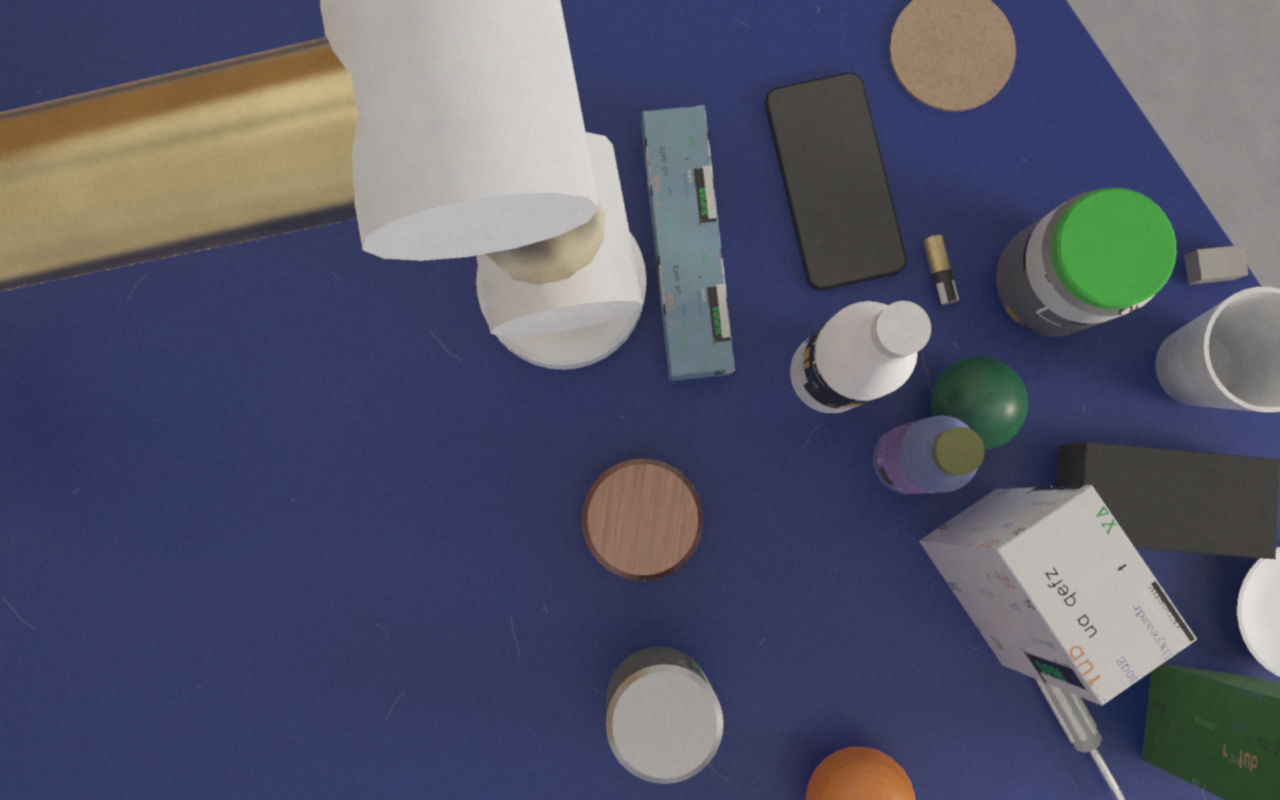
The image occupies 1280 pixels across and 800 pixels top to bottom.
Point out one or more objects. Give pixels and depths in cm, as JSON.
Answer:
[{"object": "block", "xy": [1216, 264], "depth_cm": 91.7}, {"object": "bottle", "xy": [859, 355], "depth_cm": 74.9}]

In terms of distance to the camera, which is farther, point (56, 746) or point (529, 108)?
point (56, 746)

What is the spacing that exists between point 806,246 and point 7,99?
0.598 m

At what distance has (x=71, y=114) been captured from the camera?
48.5 centimetres

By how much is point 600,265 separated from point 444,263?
24.6 cm

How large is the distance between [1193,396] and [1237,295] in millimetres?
85

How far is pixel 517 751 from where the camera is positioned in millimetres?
897

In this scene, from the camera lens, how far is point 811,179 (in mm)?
928

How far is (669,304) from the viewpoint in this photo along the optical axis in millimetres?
890

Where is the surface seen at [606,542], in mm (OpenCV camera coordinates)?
(-23, 99, 876)

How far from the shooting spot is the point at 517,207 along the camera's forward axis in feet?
1.518

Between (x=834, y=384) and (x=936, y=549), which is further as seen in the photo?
(x=936, y=549)

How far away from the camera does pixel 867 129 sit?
36.72 inches

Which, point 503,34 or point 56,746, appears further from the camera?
point 56,746

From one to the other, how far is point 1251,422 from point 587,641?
513 millimetres

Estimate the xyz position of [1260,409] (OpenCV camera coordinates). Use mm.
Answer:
(406, 6, 826)

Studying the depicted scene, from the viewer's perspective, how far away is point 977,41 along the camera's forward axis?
3.099ft

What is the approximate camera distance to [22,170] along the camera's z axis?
1.582 ft
